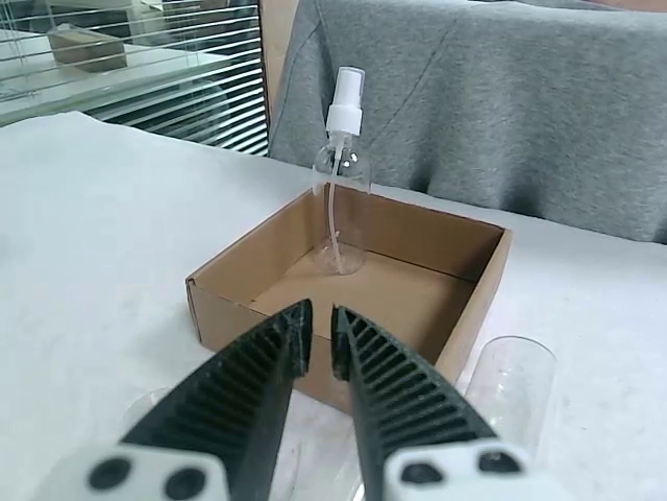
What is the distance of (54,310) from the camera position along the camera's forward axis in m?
0.327

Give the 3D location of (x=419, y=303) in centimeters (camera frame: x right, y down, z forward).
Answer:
(5.6, 3.9, 34.7)

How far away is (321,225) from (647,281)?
272 mm

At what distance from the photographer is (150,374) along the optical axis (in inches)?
11.16

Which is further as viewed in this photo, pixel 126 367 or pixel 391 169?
pixel 391 169

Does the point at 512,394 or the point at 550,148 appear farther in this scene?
the point at 550,148

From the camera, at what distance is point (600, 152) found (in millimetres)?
406

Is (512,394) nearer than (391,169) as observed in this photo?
Yes

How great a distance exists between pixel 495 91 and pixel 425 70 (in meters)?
0.067

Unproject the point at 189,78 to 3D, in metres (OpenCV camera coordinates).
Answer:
(-0.324, -0.360, 0.991)

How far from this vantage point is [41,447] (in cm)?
23.9

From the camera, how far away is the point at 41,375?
0.278m

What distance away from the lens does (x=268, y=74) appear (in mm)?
1091

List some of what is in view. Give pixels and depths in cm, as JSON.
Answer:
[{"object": "open bottle", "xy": [510, 386], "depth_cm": 28.1}, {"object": "capped bottle", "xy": [340, 198], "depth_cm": 34.5}, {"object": "cardboard box", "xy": [224, 312], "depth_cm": 26.6}]

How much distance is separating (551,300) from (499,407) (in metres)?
0.128

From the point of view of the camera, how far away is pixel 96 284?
0.354 meters

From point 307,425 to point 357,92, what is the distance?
0.208m

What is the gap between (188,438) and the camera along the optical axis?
8.6 cm
